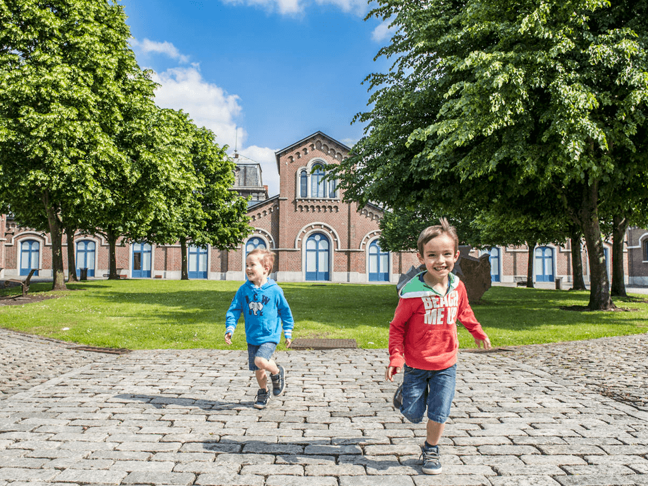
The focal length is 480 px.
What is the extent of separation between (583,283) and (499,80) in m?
19.2

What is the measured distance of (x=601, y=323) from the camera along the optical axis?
1123cm

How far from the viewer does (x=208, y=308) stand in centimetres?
1328

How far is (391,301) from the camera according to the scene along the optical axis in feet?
53.4

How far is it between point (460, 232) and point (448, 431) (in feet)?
84.4

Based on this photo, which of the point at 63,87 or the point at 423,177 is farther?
the point at 63,87

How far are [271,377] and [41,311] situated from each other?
9593 millimetres

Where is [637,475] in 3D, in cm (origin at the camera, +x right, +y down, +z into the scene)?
(199, 148, 312)

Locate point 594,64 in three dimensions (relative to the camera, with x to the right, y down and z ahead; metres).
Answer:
(5.65, -3.74, 10.21)

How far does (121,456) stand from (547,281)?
153 feet

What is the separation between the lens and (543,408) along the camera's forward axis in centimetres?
461

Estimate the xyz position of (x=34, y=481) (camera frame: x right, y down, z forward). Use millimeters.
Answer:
(-1782, 1464, 2870)

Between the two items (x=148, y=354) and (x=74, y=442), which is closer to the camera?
(x=74, y=442)

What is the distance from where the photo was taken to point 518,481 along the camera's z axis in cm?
303

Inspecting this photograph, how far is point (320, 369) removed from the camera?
20.3 feet

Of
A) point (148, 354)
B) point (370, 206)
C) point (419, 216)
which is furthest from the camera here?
point (370, 206)

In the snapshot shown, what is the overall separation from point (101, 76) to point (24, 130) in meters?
3.38

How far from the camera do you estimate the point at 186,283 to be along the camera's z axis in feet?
91.5

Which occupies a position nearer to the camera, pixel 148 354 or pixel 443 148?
pixel 148 354

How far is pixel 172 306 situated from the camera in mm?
13734

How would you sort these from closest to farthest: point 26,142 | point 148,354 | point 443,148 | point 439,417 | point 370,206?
point 439,417 < point 148,354 < point 443,148 < point 26,142 < point 370,206

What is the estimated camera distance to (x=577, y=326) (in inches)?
413

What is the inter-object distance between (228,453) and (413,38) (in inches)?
519
